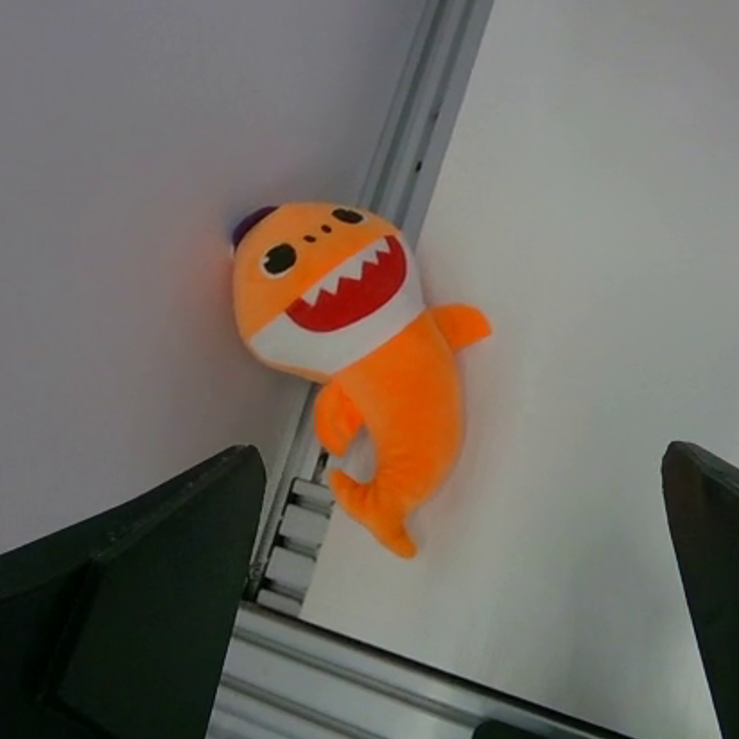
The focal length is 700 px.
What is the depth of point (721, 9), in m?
0.489
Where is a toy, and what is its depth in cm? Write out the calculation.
Position in the image: (332, 312)
Edge pixels: (292, 205), (447, 471)
Apparent size = sqrt((447 - 292)^2 + (471 - 205)^2) = 308 px
True size: about 18.8 cm
Distance = focal length * true size / apparent size = 700 * 18.8 / 308 = 42.7 cm
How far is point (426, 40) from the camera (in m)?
0.576
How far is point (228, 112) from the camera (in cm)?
40.4
